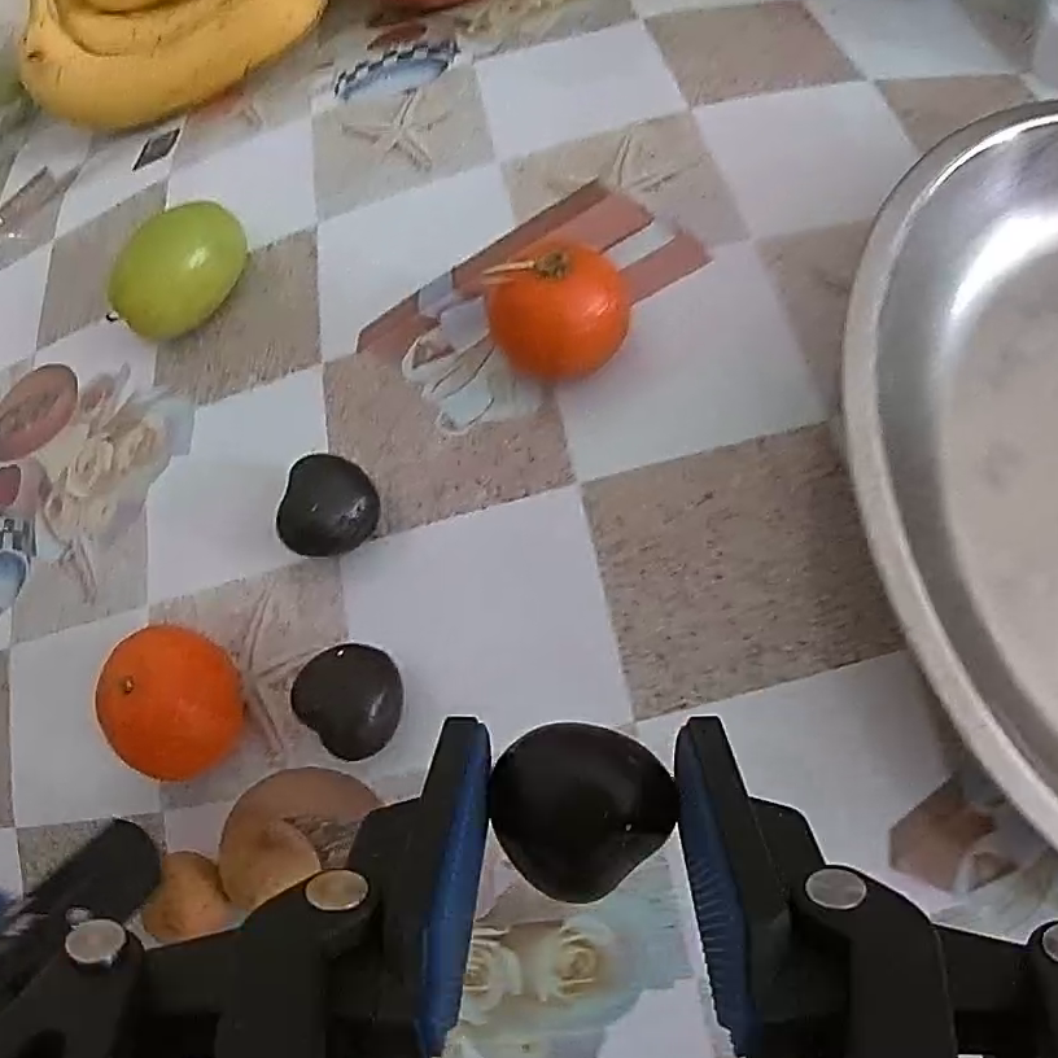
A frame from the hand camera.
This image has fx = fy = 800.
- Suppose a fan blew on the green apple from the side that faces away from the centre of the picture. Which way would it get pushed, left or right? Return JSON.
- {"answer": "right"}
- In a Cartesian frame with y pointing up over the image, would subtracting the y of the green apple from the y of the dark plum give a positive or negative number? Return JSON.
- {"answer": "negative"}
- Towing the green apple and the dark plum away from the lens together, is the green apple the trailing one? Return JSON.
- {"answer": "no"}
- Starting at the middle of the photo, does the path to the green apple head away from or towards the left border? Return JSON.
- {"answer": "towards"}
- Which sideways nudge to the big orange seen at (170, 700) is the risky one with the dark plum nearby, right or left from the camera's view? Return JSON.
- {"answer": "right"}
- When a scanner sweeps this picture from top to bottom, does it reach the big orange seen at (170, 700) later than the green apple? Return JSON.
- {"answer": "yes"}
